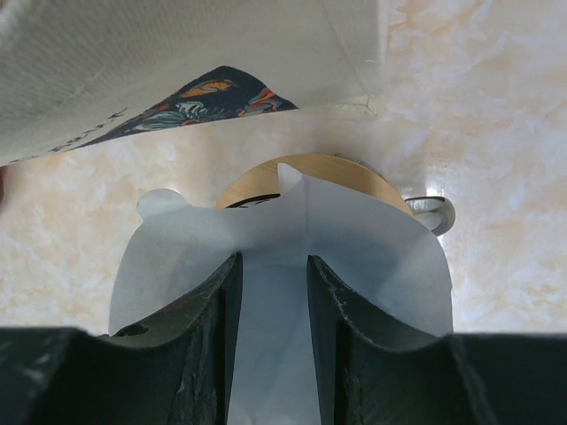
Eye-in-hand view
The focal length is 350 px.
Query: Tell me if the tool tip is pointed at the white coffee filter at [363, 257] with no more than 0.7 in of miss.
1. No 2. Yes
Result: 1
